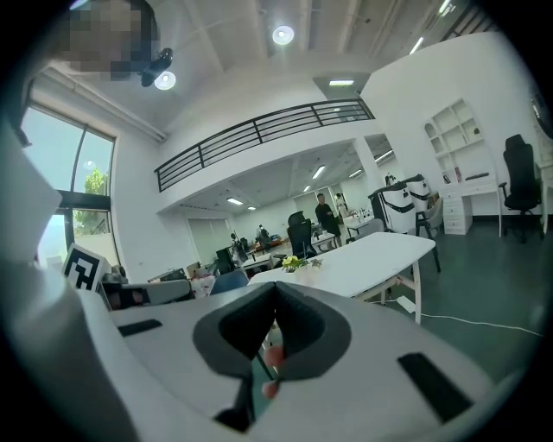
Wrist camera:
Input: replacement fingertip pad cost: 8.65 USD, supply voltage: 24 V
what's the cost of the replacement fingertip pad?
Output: 8.65 USD
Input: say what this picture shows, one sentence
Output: A fisheye view from a gripper with dark jaws, looking across a bright, high-ceilinged office with white furniture and an upper-level railing.
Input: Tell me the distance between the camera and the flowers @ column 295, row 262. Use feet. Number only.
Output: 2.4
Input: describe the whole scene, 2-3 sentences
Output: It's a bright indoor workspace with white walls, a dark green-grey floor and a balcony with a black railing. A white table stands in the middle, with desks, office chairs and a person in dark clothes further back. Tall windows are on the left, a white desk with shelves is on the right, and dark gripper jaws are in the foreground.
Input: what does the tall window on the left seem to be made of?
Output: Glass in a dark frame, likely metal
